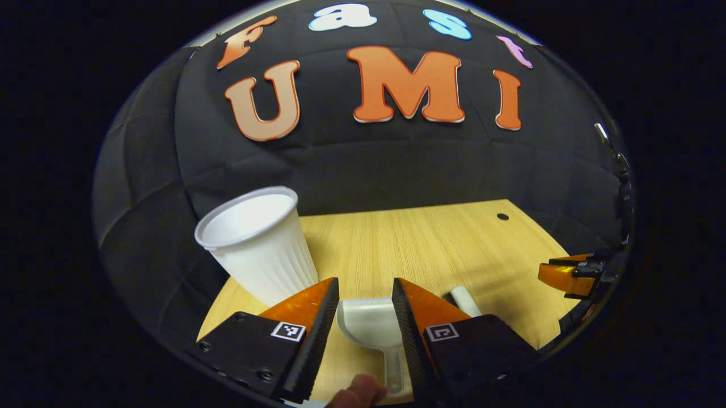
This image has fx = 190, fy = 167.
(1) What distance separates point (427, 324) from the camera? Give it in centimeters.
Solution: About 6.6 cm.
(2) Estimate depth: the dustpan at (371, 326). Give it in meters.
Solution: About 0.209 m.
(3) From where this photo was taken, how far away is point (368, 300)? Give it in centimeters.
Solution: About 24.9 cm.
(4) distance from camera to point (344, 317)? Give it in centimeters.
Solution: About 22.4 cm.
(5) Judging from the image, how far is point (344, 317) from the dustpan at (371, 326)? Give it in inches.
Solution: About 1.7 in.
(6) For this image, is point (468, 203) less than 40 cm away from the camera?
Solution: No.
